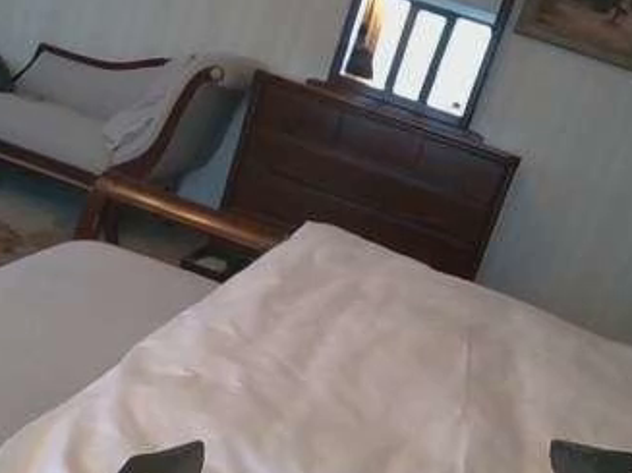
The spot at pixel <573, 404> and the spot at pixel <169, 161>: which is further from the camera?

spot at pixel <169, 161>

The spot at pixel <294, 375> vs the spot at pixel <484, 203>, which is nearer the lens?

spot at pixel <294, 375>

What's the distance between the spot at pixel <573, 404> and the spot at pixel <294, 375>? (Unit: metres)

0.48

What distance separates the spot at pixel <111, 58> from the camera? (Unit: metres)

3.79

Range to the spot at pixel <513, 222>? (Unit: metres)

3.62

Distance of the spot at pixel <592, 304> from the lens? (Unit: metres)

3.62

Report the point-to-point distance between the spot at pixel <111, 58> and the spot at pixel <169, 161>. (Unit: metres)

0.90

